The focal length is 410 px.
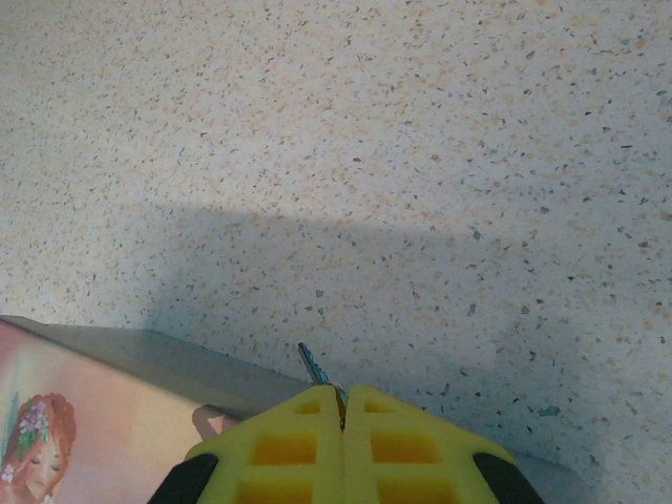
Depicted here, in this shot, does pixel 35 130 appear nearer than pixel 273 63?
No

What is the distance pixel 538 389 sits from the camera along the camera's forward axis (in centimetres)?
15.6

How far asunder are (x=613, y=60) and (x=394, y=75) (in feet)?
0.315

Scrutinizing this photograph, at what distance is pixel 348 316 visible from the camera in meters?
0.194

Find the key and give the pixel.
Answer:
(312, 365)

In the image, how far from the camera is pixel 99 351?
15.0 centimetres

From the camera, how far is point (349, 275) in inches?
7.79

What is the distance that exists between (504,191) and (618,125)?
0.050 metres

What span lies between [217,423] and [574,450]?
0.126m

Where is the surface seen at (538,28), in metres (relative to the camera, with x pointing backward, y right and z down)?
(-0.185, 0.091, -0.103)

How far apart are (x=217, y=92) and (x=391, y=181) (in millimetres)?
137

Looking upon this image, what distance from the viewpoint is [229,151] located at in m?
0.246

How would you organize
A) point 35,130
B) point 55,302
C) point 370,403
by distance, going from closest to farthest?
1. point 370,403
2. point 55,302
3. point 35,130

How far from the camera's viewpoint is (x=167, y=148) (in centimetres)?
27.0

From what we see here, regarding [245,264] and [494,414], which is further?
[245,264]

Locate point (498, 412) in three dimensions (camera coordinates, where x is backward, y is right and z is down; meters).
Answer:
(-0.160, 0.063, 0.061)

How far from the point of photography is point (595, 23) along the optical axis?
0.574 ft

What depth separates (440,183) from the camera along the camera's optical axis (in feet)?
0.619
